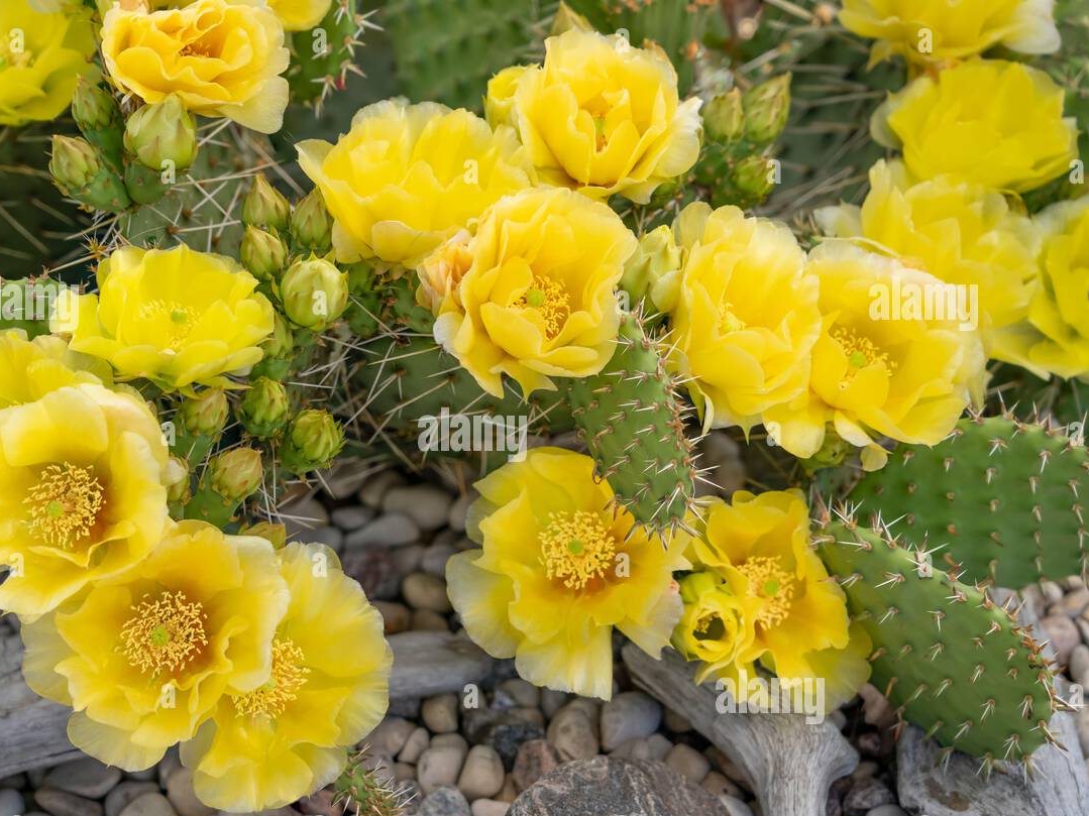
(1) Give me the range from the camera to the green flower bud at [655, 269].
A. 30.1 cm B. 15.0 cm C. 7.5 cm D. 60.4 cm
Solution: D. 60.4 cm
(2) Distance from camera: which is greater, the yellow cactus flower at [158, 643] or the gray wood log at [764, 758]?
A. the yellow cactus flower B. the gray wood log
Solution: B. the gray wood log
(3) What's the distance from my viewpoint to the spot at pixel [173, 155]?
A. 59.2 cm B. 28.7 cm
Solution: A. 59.2 cm
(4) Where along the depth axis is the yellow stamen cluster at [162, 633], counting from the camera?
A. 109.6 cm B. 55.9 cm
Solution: B. 55.9 cm
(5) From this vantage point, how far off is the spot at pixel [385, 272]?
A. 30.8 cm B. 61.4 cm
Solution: B. 61.4 cm
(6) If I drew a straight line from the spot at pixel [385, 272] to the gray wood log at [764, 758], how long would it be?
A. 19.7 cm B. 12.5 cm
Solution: A. 19.7 cm
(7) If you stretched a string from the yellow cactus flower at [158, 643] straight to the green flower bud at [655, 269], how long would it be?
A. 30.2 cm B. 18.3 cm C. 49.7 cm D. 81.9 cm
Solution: B. 18.3 cm
